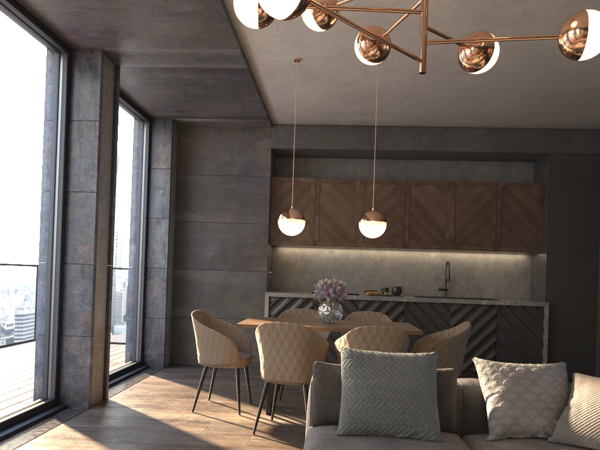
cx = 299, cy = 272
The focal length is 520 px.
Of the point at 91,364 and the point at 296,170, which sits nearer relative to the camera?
the point at 91,364

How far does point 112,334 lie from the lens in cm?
543

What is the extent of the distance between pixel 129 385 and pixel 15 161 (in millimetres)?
2495

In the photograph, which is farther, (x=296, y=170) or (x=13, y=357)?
(x=296, y=170)

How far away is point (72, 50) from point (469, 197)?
183 inches

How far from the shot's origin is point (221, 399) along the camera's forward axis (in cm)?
477

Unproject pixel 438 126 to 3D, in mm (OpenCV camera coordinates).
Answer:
(1695, -1788, 6330)

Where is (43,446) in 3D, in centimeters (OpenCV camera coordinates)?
(-168, 113, 337)

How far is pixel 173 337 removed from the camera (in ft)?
21.4

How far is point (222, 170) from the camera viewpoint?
6.51 meters

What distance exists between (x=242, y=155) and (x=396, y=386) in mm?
4540

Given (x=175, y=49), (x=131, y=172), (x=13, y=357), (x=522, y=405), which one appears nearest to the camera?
(x=522, y=405)

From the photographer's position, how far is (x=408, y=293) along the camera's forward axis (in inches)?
269

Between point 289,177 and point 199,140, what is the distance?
4.15ft

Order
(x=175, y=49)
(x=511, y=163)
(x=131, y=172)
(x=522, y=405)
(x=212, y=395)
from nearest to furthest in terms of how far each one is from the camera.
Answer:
(x=522, y=405), (x=175, y=49), (x=212, y=395), (x=131, y=172), (x=511, y=163)

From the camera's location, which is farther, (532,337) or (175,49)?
(532,337)

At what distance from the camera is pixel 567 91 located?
5039mm

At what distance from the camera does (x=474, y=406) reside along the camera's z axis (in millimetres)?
2872

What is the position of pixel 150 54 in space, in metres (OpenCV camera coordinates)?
(-1.28, -1.85, 4.41)

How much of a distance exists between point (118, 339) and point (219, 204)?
6.79 ft

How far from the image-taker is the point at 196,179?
653cm

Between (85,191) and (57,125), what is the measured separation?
569 millimetres

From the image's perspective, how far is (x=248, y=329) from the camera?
6476 mm
